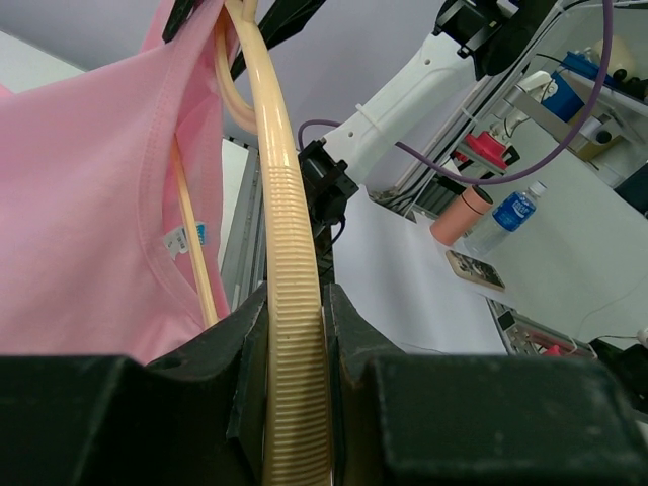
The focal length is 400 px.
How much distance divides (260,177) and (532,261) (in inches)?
70.97

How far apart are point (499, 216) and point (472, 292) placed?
0.21 meters

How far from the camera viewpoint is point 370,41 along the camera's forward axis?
0.69m

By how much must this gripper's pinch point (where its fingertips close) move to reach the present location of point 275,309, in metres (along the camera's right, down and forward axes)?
(-0.006, 0.001, -0.037)

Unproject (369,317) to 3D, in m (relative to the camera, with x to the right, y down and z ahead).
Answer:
(0.077, 0.103, 0.579)

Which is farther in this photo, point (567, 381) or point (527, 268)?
point (527, 268)

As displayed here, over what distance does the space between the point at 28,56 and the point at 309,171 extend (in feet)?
1.52

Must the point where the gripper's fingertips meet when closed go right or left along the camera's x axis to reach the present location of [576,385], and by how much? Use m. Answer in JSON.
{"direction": "right", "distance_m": 0.027}

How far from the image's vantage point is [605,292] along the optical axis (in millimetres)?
1704

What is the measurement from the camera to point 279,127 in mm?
133

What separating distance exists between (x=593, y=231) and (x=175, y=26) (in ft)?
6.80

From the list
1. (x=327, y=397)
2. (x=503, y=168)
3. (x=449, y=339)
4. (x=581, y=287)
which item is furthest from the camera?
(x=581, y=287)

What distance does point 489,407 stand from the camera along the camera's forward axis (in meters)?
0.03

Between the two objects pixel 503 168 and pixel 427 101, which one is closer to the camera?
pixel 427 101

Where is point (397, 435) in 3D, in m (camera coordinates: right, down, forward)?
(0.007, 0.017, 0.036)

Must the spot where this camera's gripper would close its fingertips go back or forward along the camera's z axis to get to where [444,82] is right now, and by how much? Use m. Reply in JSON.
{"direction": "forward", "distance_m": 0.303}

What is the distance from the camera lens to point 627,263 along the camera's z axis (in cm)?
165.3

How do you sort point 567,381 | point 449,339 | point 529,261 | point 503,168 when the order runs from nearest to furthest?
1. point 567,381
2. point 449,339
3. point 503,168
4. point 529,261

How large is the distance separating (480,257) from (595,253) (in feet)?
3.92

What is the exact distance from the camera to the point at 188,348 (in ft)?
0.28

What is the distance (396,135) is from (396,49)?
12.18 inches

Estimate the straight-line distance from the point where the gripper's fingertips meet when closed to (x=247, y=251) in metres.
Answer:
0.40

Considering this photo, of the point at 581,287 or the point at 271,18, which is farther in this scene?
the point at 581,287

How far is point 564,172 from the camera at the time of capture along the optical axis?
1.95 m

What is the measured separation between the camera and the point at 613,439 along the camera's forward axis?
0.100 feet

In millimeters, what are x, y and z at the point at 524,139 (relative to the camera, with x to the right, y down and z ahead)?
(950, -490, 1794)

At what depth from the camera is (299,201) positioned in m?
0.12
